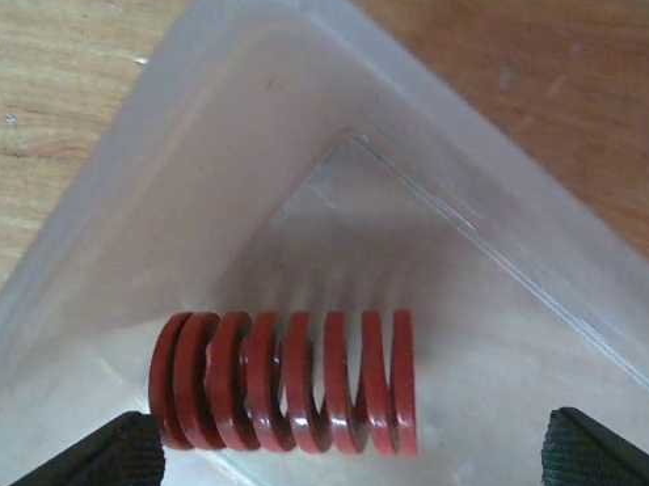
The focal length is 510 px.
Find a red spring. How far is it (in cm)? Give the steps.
Position in the image: (223, 372)
Edges: (150, 383), (413, 383)
Size in the image = 413 - 150 = 263 px
Physical size ≈ 5.2 cm
Distance from the camera = focal length · physical size / size in the image = 510 · 5.2 / 263 = 10.1 cm
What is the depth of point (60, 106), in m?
0.122
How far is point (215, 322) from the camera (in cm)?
10.9
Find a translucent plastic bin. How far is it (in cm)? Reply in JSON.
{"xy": [287, 168], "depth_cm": 11.9}
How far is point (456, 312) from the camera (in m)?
0.121
